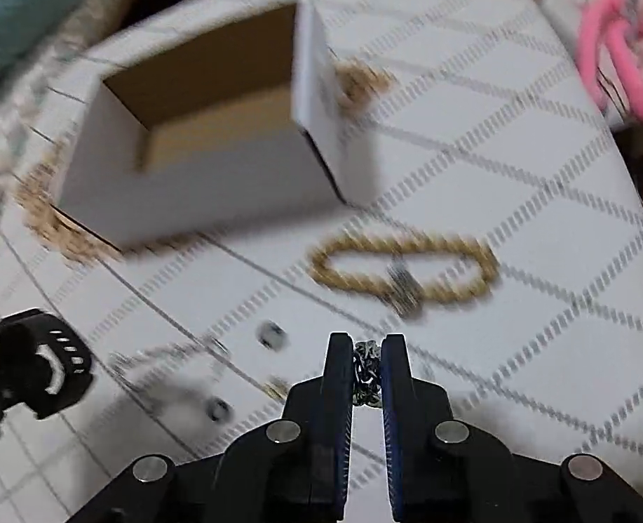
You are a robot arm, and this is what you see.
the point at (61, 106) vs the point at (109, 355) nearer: The point at (109, 355)
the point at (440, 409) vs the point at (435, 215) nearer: The point at (440, 409)
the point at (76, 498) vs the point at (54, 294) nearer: The point at (76, 498)
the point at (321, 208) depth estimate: 255 mm
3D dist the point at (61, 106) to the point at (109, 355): 338 mm
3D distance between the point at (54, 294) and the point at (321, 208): 235 mm
